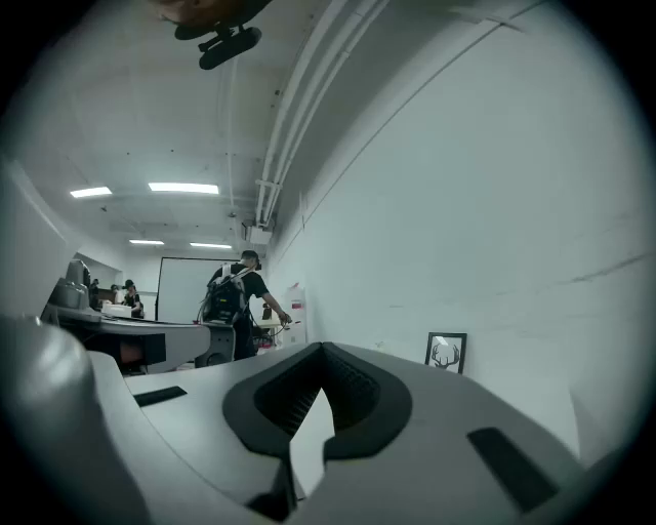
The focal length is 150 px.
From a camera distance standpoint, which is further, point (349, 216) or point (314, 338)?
point (314, 338)

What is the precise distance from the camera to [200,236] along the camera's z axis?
393.8 cm

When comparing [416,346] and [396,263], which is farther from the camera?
[396,263]

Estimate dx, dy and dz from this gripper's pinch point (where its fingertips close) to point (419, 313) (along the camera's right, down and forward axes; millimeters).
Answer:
(425, 158, 504)

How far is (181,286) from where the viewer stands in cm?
379.7

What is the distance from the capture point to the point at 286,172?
1791 millimetres

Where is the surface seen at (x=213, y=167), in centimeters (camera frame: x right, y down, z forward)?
(-193.2, -169.7, 208.7)

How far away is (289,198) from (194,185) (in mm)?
1592

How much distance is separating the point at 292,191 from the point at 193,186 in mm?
1599

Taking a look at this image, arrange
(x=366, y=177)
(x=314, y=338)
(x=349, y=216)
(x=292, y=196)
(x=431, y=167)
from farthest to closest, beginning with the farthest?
(x=292, y=196), (x=314, y=338), (x=349, y=216), (x=366, y=177), (x=431, y=167)

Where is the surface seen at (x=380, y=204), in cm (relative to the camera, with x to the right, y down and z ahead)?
(32.6, -35.8, 85.0)

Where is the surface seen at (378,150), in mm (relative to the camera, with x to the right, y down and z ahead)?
(348, -753, 849)

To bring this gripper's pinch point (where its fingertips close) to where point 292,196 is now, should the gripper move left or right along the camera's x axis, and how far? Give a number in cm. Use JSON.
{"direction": "left", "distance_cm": 55.5}

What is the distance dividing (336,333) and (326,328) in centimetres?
18.5

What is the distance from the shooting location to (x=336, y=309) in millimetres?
1222

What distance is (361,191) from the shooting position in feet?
3.316

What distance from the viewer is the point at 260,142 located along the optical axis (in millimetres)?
1912

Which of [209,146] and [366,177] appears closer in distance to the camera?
[366,177]

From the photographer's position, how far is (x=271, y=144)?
1.371m

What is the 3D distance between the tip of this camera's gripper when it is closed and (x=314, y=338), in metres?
1.647

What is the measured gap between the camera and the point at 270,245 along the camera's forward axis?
4252 mm

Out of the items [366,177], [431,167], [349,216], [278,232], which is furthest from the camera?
[278,232]

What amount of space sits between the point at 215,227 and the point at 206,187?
7.240 feet

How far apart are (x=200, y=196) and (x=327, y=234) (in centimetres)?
311.5

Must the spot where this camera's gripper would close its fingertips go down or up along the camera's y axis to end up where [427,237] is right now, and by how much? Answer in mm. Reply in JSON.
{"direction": "up", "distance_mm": 175}

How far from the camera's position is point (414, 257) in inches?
25.84

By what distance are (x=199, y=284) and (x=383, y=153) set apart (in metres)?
5.523
